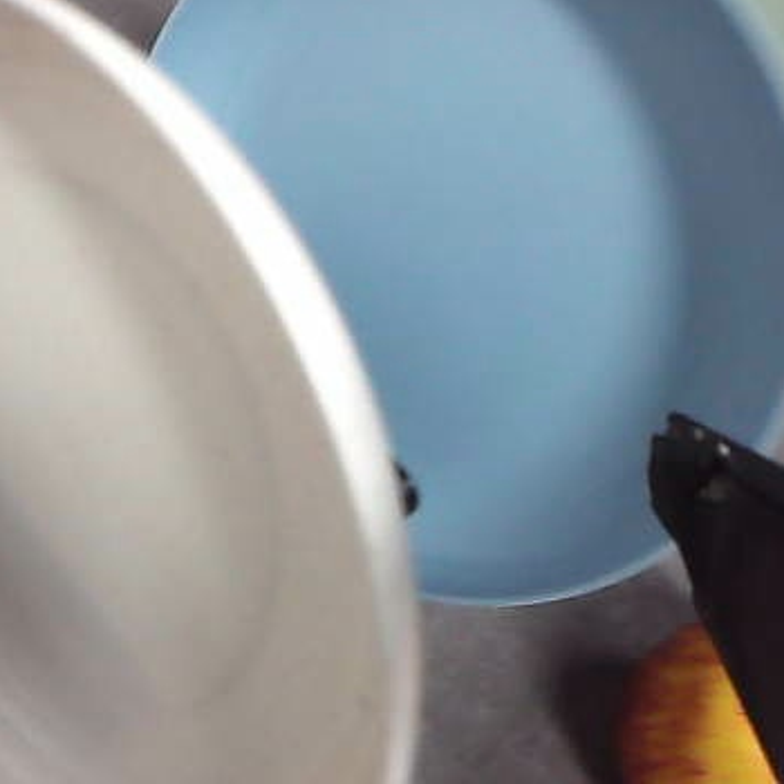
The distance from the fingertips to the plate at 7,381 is 12.1 cm.
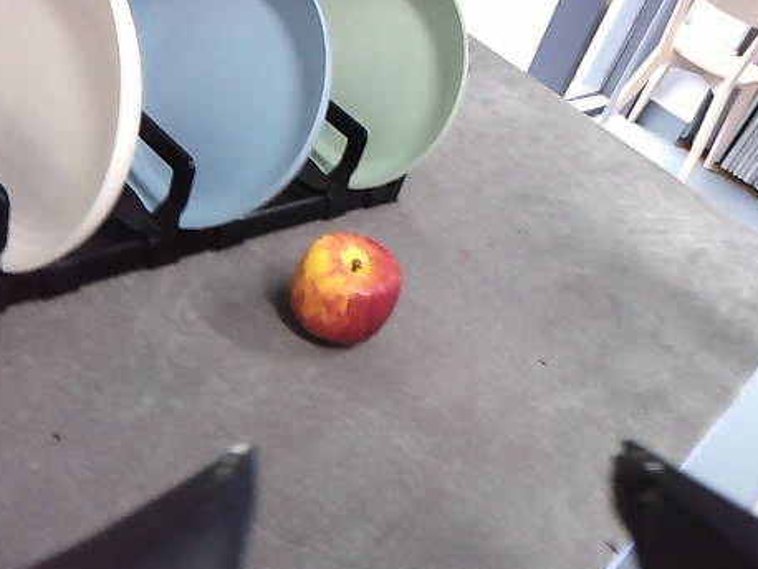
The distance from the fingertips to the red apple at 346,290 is 36.4 cm.
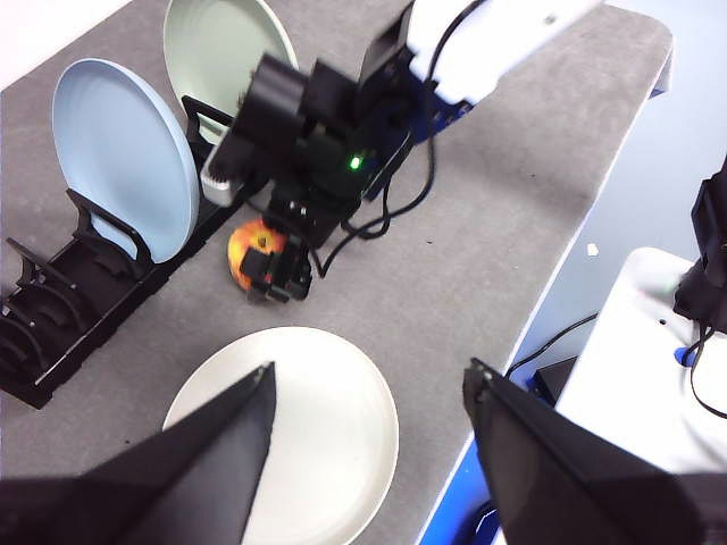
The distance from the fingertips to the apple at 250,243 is 39.0 cm.
